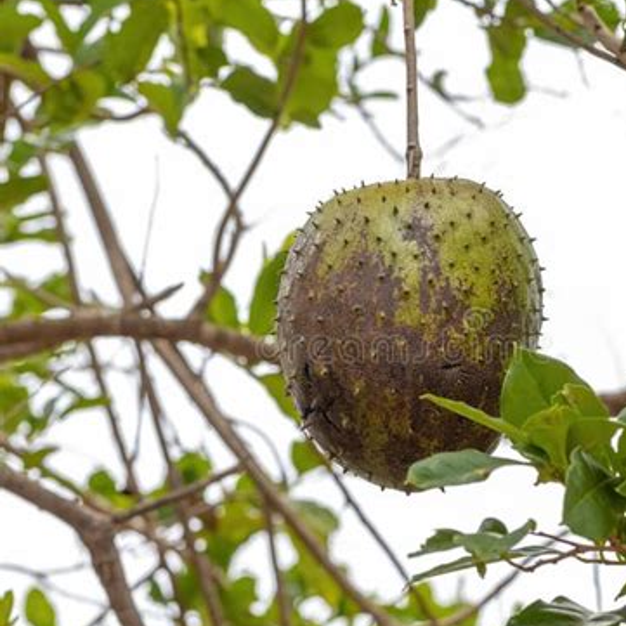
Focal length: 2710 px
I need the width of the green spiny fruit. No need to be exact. 16 centimeters
